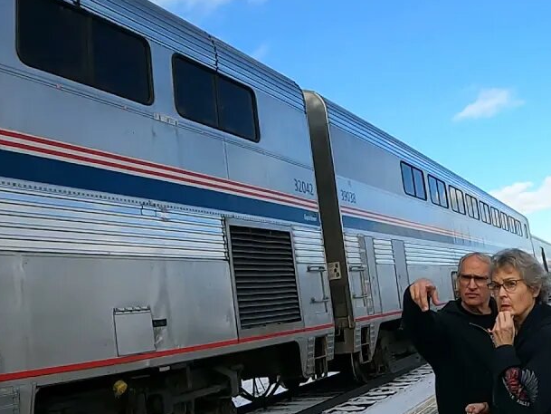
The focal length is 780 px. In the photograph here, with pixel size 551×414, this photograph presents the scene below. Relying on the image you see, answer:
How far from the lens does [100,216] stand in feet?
18.7

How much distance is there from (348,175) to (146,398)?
5.56 m

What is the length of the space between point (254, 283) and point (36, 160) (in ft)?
9.49

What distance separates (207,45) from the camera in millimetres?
7751

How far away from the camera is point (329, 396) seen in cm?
1109

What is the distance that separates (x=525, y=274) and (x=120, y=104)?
159 inches

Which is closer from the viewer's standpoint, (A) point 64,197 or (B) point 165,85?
(A) point 64,197

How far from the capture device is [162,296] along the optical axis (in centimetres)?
615

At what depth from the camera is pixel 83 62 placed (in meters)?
5.96

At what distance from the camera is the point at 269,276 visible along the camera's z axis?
7983 mm

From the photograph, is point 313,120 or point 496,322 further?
point 313,120

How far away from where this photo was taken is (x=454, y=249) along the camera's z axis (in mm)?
16295

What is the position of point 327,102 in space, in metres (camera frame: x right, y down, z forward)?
(0.71, -1.43, 10.79)

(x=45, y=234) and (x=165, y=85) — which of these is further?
(x=165, y=85)

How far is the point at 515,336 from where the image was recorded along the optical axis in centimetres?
296

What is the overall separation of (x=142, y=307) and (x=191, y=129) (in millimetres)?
1882

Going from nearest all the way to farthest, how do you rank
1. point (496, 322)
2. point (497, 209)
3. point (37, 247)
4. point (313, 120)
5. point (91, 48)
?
point (496, 322)
point (37, 247)
point (91, 48)
point (313, 120)
point (497, 209)

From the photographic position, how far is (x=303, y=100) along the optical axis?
993cm

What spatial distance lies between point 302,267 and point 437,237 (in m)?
6.83

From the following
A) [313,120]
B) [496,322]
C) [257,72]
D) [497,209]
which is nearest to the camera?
[496,322]

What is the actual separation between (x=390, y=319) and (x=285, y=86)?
4.04 metres

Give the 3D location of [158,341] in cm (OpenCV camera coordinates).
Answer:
(-90, 104, 602)

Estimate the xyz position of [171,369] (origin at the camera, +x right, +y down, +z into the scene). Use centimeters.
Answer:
(-88, 137, 658)
